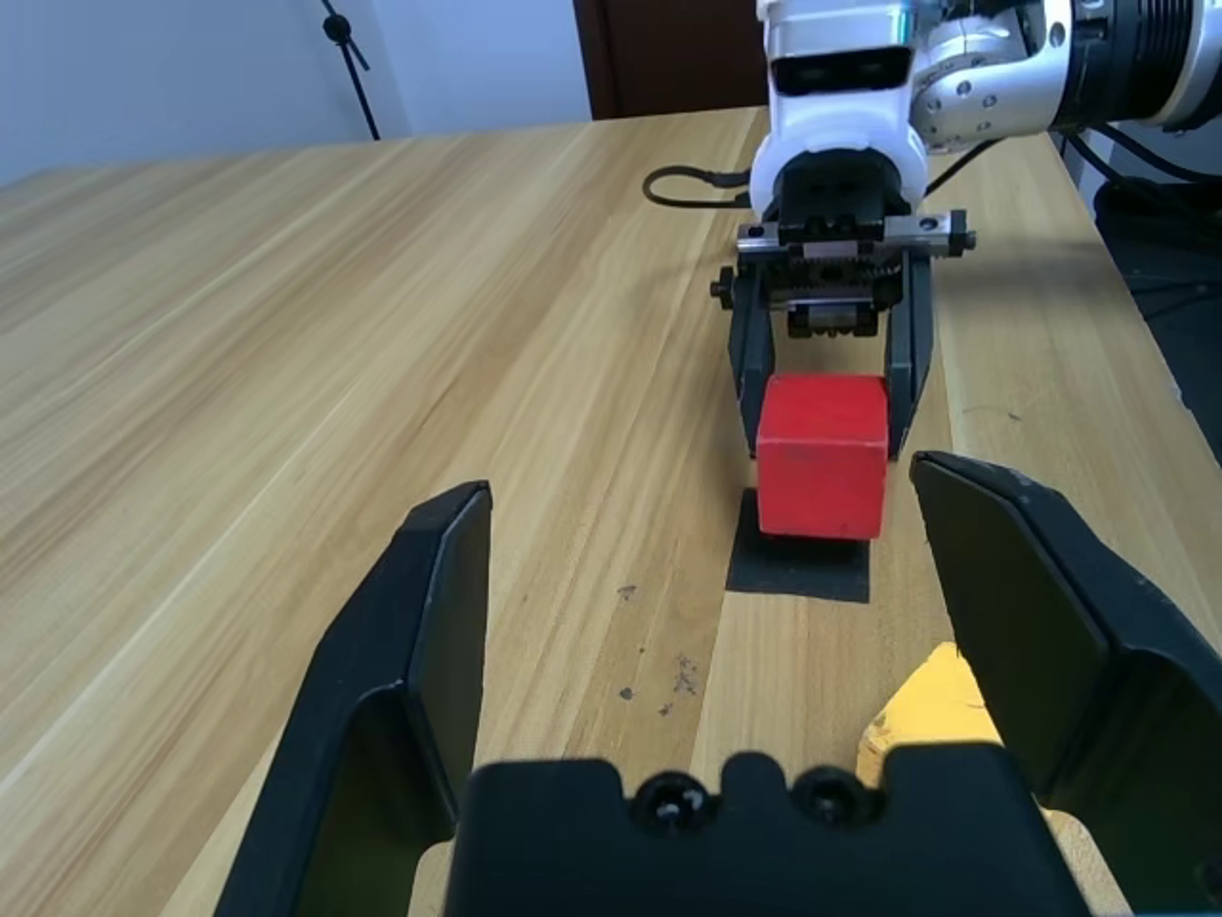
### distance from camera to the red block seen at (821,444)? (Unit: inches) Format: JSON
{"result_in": 9}

